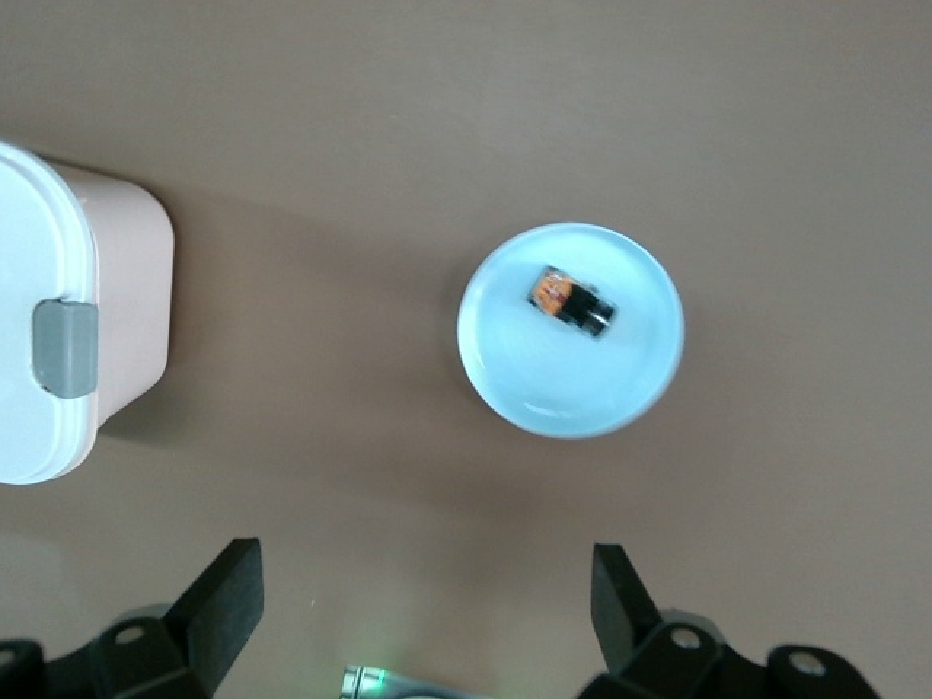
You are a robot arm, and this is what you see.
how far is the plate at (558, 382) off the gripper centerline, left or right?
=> 3.7in right
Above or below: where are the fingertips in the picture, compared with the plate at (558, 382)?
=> Below
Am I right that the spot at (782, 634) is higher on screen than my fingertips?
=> No
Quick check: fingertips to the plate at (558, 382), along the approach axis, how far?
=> Approx. 13.4in
